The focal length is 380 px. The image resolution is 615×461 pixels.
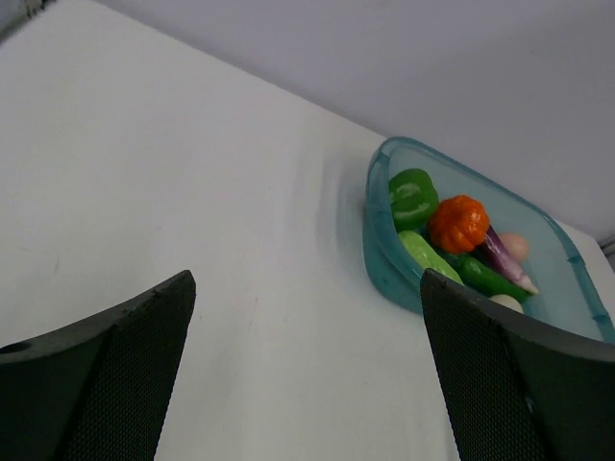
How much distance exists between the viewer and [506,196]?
0.560m

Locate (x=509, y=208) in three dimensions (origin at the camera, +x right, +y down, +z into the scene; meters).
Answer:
(0.309, -0.031, 0.569)

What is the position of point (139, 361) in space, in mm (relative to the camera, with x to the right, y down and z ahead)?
(-46, 36, 100)

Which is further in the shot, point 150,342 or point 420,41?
point 420,41

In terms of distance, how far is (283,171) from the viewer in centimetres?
46.2

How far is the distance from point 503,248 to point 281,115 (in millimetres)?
371

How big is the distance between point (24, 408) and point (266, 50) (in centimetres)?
54.6

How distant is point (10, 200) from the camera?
0.954 feet

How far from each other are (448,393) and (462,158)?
62.1 cm

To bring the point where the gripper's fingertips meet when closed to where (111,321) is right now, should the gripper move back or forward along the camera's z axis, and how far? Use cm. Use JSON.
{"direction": "back", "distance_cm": 5.8}

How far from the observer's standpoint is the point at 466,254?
504 mm

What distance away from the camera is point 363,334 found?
374 millimetres

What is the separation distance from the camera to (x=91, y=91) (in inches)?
15.54

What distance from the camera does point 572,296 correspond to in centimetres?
52.2

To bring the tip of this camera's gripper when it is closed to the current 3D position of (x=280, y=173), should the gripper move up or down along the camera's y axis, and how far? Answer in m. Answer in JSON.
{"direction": "up", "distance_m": 0.086}

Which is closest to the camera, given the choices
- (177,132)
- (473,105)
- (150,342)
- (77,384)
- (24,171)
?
(77,384)

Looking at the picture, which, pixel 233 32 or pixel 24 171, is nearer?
pixel 24 171

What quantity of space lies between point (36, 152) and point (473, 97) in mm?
571

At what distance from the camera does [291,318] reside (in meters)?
0.348

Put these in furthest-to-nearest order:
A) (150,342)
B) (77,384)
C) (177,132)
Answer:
(177,132) → (150,342) → (77,384)

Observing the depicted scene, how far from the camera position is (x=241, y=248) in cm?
36.8

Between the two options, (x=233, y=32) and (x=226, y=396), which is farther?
(x=233, y=32)

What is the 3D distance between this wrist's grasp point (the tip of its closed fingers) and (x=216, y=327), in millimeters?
189

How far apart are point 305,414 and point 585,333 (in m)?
0.415

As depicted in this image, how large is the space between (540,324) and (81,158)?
37.8cm

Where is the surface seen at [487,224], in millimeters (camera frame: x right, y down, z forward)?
(235, -6, 487)

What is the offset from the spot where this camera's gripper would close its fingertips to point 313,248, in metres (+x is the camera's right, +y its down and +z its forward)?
(0.006, 0.003, 0.262)
